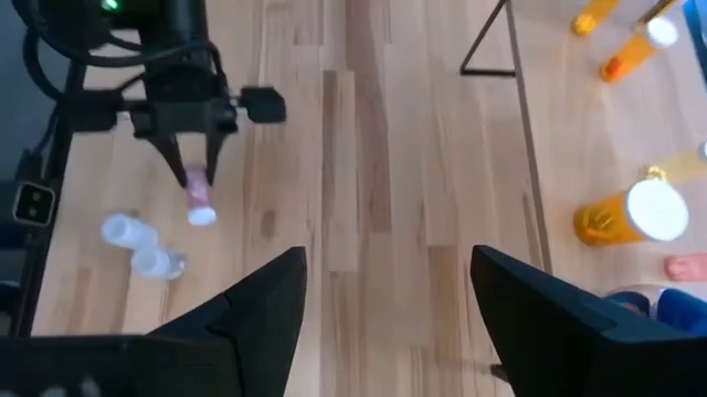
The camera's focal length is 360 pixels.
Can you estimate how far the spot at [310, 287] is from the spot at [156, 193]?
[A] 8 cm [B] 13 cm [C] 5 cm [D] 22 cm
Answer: D
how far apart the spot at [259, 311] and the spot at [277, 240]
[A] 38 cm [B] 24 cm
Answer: A
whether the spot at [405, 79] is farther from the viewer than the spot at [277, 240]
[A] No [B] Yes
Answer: B
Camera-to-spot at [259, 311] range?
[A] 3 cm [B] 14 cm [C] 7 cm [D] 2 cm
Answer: C
